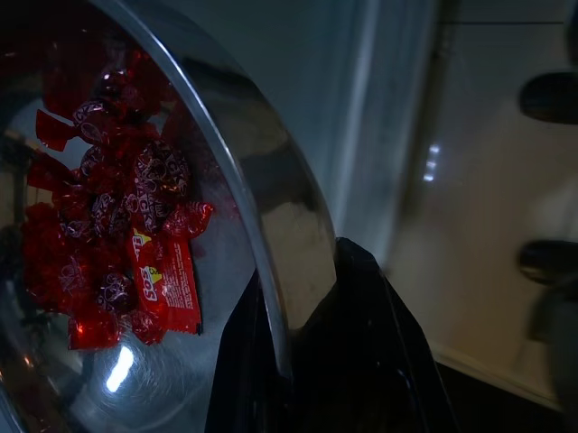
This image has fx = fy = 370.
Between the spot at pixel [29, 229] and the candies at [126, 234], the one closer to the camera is the candies at [126, 234].
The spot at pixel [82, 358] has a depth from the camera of 7.0 inches.
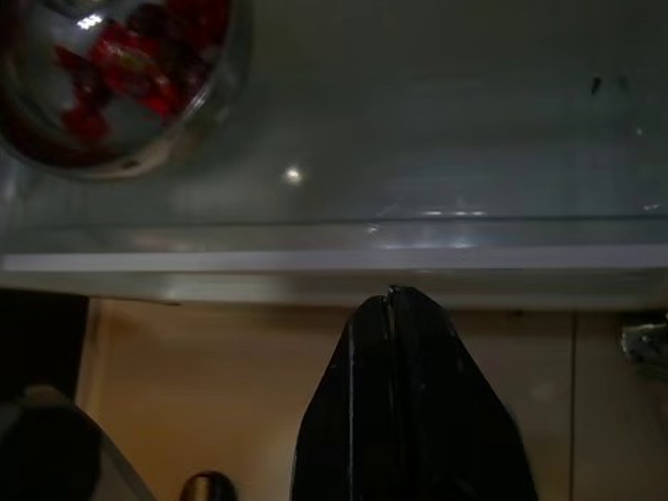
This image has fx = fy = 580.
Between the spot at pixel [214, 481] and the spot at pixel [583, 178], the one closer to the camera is the spot at pixel [583, 178].
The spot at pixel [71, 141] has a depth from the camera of 13.6 inches.
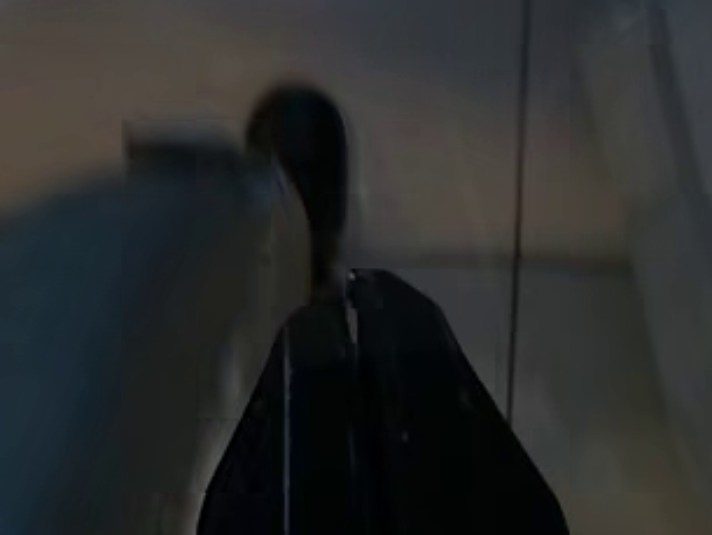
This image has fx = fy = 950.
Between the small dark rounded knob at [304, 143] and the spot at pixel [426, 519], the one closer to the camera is the spot at pixel [426, 519].
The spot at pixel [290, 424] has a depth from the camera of 3.2 inches.
